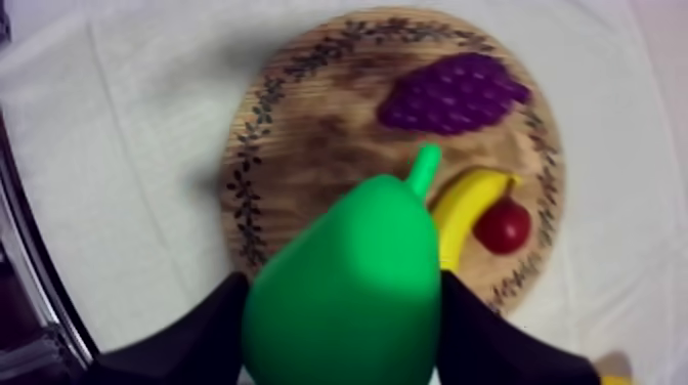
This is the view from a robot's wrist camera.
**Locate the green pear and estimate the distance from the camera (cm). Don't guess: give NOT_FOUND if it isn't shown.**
(x=349, y=288), 10 centimeters

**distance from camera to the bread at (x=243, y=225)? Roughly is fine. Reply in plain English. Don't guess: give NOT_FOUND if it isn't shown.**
NOT_FOUND

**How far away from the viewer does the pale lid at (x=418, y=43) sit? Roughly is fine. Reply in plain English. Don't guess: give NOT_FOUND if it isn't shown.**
NOT_FOUND

